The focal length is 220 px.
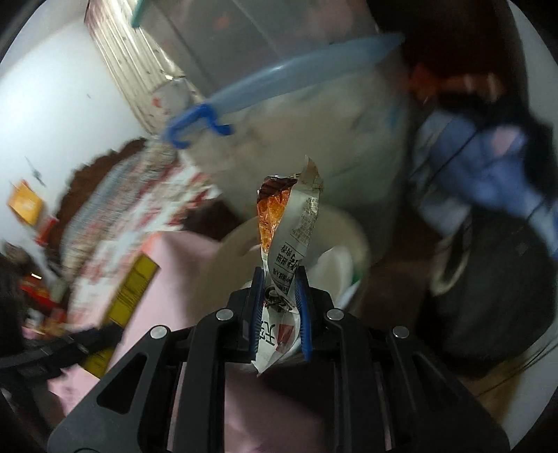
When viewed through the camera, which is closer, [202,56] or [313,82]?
[313,82]

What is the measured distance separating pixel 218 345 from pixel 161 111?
45.6 centimetres

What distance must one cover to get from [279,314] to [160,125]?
2193 millimetres

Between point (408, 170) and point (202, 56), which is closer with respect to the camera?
point (202, 56)

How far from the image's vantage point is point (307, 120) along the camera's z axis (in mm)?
211

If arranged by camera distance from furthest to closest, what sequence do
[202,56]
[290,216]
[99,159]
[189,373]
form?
[99,159]
[202,56]
[290,216]
[189,373]

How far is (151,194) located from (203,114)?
3.819 feet

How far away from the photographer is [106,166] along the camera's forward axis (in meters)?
1.666

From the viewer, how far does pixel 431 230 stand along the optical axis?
0.385 metres

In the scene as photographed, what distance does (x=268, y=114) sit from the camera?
0.741ft

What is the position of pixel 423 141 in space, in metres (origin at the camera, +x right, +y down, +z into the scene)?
(0.305, -0.174, 0.352)

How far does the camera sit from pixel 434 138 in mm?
330

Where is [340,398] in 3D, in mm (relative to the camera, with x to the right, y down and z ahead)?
(18, 51, 46)

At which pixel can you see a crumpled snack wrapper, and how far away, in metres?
(289, 237), 0.115 metres

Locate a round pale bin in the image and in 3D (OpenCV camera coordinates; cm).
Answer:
(230,251), at (-7.2, 4.0, 31.5)

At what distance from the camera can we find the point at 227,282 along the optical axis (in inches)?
12.10

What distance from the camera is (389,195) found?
0.318 meters

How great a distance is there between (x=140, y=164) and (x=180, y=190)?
3.404 feet

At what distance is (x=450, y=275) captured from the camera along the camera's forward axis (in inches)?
12.20
